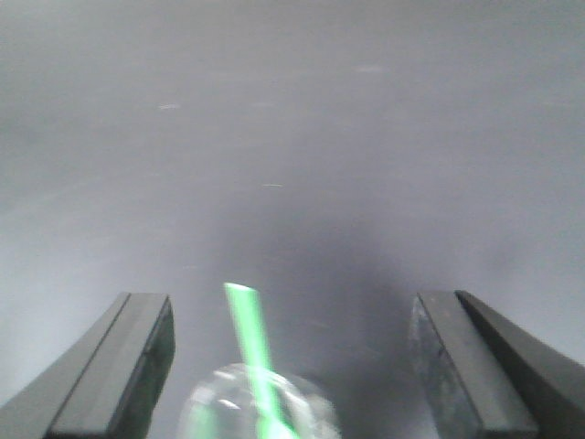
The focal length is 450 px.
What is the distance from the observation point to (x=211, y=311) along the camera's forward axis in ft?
0.812

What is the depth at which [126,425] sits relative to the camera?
7.6 cm

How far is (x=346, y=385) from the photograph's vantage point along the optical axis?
8.52 inches

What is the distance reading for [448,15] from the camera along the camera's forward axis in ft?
0.916

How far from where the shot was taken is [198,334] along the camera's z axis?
0.245 metres

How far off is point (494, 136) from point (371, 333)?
0.403 ft

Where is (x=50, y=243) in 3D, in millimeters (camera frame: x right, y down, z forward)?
(-155, 24, 294)

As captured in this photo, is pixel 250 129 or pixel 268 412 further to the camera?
pixel 250 129

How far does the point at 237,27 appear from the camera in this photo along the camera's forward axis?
32.1 centimetres

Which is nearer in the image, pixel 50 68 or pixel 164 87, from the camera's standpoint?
pixel 164 87

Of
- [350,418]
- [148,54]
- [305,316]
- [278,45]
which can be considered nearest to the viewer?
[350,418]

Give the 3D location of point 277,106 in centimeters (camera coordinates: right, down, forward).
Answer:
(-0.9, -6.3, 28.7)

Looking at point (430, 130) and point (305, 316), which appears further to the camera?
point (430, 130)

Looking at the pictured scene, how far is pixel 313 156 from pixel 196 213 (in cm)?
7.8

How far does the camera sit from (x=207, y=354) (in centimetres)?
24.0

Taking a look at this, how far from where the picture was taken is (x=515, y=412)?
7.3cm

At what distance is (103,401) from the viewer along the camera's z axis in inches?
2.89

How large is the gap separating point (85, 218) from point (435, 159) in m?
0.219

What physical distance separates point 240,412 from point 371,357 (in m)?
0.070

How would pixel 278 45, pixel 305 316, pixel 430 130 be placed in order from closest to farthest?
pixel 305 316, pixel 430 130, pixel 278 45

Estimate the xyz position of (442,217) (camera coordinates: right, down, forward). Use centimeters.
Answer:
(7.8, 0.6, 23.4)

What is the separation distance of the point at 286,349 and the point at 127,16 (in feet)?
0.935

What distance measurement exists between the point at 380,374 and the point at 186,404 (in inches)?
3.95
